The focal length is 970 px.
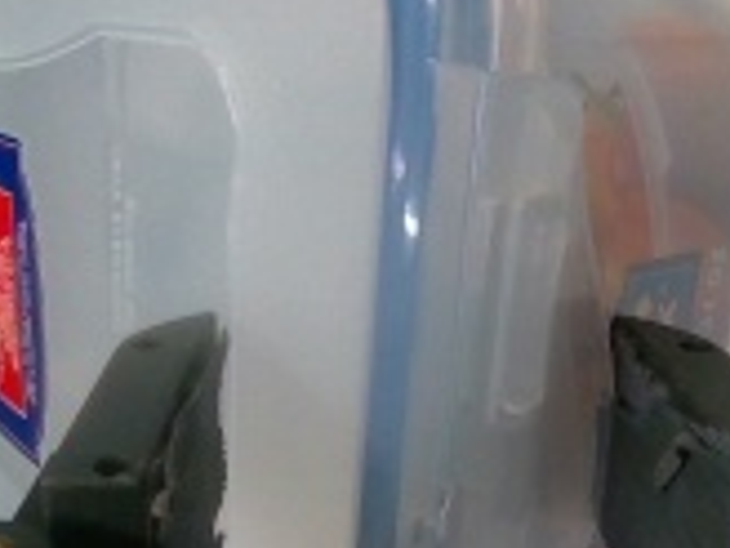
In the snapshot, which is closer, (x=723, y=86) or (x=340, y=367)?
(x=340, y=367)

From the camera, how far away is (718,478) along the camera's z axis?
0.077m

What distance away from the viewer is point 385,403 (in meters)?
0.085

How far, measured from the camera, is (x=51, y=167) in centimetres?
15.9

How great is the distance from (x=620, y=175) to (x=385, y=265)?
0.033m

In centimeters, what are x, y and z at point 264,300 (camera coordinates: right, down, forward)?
(-1.0, 0.3, 9.8)

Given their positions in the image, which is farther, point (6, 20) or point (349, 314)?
point (6, 20)

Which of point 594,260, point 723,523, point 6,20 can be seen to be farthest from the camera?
point 6,20

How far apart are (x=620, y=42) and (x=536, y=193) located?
1.06 inches

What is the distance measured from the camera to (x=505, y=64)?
78 millimetres

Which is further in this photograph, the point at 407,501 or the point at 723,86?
the point at 723,86

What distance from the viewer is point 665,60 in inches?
4.13

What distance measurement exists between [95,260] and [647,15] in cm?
8.8

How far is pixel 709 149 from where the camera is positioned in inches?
4.62

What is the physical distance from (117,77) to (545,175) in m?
0.067

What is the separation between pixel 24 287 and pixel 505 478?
115 mm

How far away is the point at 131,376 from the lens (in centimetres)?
8.6

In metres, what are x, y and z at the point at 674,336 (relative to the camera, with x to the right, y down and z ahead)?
(0.031, 0.006, 0.098)

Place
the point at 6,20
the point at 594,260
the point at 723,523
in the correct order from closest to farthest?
the point at 723,523 → the point at 594,260 → the point at 6,20

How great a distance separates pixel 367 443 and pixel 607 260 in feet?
0.114

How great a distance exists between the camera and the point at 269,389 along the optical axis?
0.328ft

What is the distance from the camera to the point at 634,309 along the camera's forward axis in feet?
0.368

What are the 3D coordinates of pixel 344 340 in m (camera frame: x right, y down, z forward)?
(-0.002, 0.006, 0.089)
